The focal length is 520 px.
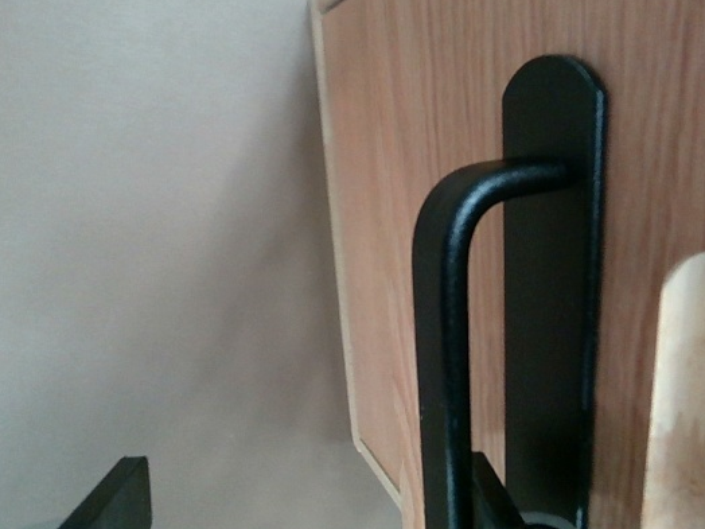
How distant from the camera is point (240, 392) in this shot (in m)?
0.38

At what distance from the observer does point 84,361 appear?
333 millimetres

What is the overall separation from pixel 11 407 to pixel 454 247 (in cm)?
33.1

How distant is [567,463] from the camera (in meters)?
0.14

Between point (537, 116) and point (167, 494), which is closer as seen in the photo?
point (537, 116)

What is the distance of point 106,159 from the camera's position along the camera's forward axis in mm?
314

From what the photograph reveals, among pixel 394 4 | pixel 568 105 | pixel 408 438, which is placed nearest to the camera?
pixel 568 105

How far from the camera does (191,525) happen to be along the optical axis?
38.6 cm

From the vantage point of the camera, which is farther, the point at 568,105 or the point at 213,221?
the point at 213,221

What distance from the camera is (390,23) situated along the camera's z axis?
0.21 meters

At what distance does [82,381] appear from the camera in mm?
335

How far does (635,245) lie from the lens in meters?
0.12

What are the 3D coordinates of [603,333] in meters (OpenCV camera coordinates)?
(0.060, 0.016, 0.126)

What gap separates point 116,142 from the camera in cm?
31.4

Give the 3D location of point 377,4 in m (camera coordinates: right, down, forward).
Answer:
(0.010, -0.107, 0.217)

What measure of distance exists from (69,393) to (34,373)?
0.082 feet

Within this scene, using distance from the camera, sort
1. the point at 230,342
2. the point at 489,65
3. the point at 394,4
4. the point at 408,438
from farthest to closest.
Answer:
the point at 230,342 > the point at 408,438 > the point at 394,4 > the point at 489,65

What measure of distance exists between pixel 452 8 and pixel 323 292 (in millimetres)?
249

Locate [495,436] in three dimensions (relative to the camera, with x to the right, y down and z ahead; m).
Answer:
(0.047, 0.056, 0.171)

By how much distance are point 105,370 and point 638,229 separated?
32.8 centimetres

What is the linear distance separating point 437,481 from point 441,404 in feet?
0.07

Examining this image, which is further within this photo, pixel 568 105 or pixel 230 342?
pixel 230 342

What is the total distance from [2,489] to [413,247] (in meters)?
0.35
